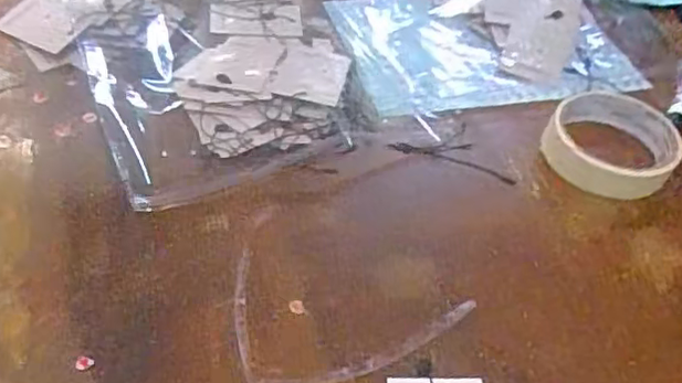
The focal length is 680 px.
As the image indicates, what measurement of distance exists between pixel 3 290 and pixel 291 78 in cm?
26.0

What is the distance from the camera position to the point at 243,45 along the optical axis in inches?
22.01

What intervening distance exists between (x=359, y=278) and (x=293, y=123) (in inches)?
5.14

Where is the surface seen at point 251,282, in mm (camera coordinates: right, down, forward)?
(-56, 57, 421)

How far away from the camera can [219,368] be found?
37.7cm

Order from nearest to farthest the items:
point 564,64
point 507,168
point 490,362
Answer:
point 490,362 → point 507,168 → point 564,64

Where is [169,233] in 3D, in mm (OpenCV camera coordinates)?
(-112, 27, 434)

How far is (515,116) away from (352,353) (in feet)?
0.831

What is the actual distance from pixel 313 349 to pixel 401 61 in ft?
0.917

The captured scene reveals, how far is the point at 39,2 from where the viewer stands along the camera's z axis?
559 millimetres

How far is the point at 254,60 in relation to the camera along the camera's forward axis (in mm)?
540

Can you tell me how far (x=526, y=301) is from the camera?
0.443m

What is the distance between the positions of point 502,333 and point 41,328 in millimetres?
274

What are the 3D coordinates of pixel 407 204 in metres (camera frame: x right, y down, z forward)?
(0.045, 0.010, 0.493)

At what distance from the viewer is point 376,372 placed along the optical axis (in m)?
0.388

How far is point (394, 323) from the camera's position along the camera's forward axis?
419mm

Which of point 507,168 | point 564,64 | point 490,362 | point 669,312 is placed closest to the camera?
point 490,362

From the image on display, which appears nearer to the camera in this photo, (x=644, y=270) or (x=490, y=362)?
(x=490, y=362)

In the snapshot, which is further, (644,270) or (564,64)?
(564,64)

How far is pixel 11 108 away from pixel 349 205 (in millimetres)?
269

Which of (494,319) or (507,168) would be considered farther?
(507,168)

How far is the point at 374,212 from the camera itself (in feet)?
1.584

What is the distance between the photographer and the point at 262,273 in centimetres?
42.6
